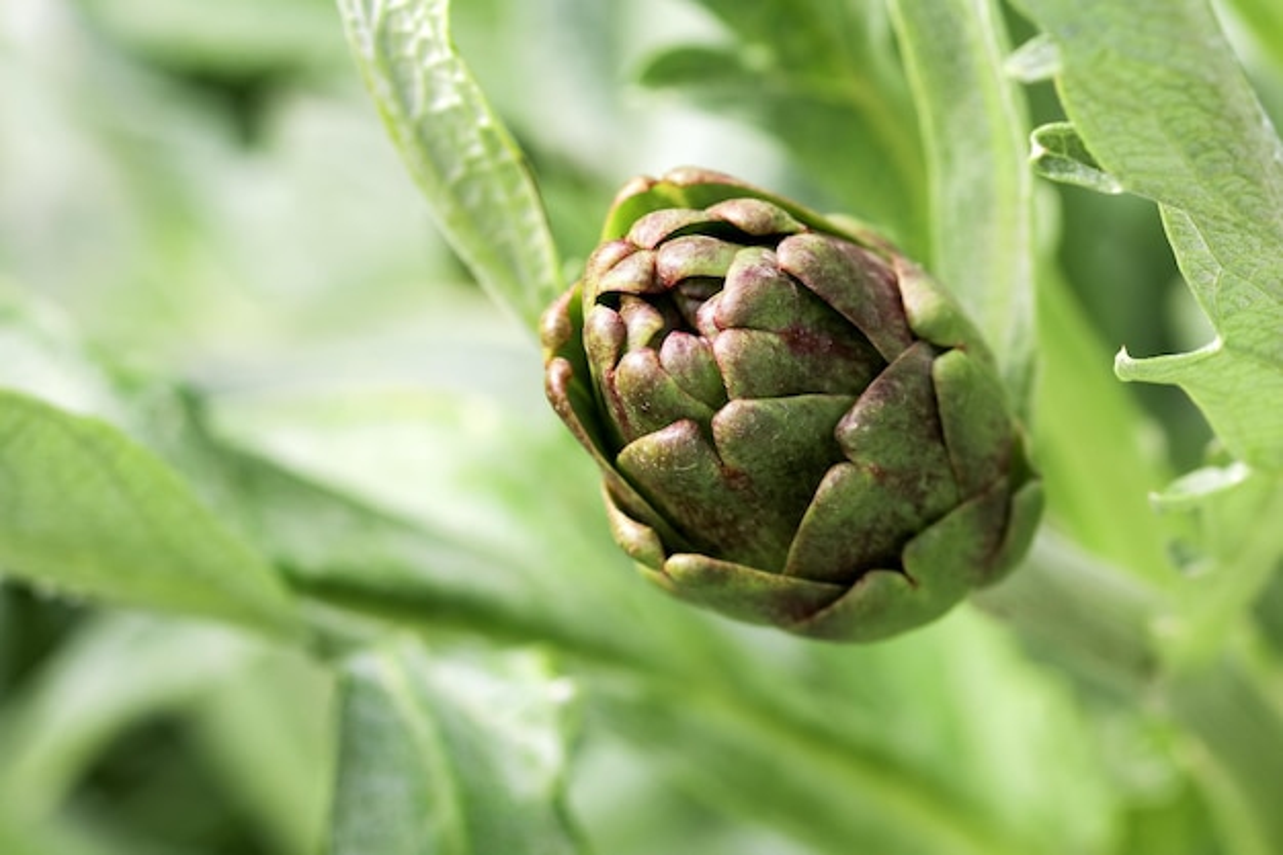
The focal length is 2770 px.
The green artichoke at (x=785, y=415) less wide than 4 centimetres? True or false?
false

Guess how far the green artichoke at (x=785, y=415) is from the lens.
About 43 centimetres.

